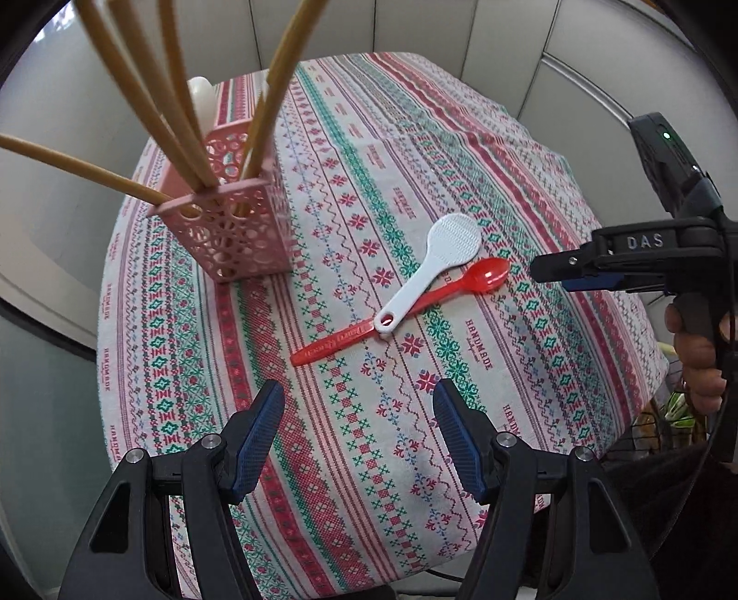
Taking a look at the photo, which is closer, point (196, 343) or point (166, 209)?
point (166, 209)

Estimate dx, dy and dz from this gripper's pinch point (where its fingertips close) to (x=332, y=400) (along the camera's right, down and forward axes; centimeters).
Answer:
(-1.9, 2.6, 5.5)

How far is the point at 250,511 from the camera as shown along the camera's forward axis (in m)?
0.148

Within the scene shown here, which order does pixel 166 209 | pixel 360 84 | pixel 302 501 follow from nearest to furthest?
1. pixel 166 209
2. pixel 302 501
3. pixel 360 84

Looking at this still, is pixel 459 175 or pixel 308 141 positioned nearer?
pixel 459 175

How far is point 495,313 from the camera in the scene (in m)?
0.212

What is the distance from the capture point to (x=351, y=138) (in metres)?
0.295

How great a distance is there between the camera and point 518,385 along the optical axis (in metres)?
0.190

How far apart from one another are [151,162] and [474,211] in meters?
0.446

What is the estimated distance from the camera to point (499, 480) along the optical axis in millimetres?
62

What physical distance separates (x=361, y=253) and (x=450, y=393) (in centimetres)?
15.1

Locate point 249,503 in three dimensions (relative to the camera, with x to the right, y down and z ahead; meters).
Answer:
(-0.076, 0.132, 0.151)

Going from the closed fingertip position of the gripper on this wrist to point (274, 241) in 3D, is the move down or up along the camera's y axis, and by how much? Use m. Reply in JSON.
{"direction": "up", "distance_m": 0.082}

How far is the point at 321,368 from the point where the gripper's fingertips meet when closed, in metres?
0.068

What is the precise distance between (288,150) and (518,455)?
0.347 m

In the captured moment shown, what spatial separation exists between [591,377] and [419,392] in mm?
172

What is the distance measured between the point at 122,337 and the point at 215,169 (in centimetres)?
17.2

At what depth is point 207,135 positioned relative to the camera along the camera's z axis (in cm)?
14.8

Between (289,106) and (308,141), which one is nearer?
(308,141)

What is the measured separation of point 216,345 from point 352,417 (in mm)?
115

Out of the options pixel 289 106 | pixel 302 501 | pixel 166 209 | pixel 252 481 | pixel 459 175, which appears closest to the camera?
pixel 252 481

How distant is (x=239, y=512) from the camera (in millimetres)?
147

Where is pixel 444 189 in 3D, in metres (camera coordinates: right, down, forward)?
(0.085, -0.123, 0.259)

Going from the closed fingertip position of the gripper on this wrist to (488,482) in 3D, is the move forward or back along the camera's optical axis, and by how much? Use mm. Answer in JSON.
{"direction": "back", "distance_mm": 68}

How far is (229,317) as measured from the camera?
0.204 metres

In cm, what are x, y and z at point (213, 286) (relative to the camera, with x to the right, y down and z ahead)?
(-12.3, -2.1, 21.4)

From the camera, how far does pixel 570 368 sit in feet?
0.640
